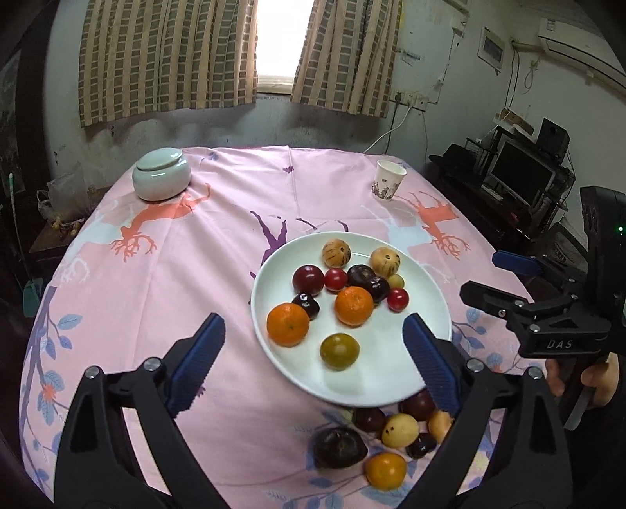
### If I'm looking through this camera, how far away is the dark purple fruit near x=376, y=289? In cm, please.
29.1cm

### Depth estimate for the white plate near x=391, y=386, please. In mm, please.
220mm

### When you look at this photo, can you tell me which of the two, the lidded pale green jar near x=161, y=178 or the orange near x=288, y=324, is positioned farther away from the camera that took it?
the lidded pale green jar

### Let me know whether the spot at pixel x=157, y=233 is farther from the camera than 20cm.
yes

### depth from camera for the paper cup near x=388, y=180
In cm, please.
49.7cm

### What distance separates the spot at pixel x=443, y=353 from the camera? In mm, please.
76mm

